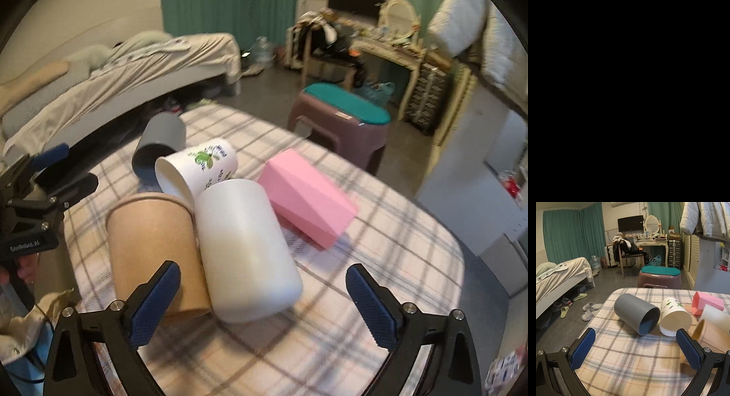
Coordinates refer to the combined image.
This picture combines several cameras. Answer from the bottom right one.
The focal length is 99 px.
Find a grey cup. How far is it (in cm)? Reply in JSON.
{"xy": [635, 313], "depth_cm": 19.8}
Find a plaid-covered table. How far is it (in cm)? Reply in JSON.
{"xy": [631, 364], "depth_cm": 16.4}
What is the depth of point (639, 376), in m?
0.14
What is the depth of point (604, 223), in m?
2.27
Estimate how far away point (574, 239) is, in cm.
230.9
